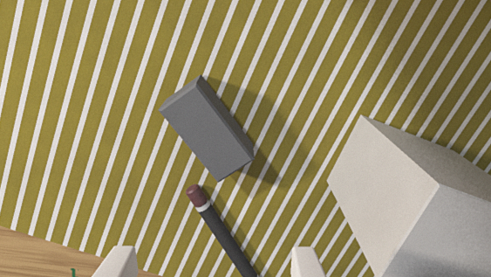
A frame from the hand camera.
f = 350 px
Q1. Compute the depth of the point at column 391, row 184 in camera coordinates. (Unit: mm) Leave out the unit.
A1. 151

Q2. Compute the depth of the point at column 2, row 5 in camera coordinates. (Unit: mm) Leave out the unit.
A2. 179

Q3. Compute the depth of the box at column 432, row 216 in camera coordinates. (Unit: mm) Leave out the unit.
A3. 128

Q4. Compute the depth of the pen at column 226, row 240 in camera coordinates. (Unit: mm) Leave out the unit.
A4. 222

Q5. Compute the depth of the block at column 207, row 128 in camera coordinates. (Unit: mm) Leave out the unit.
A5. 178

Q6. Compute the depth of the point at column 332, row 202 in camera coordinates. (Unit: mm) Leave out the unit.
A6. 224

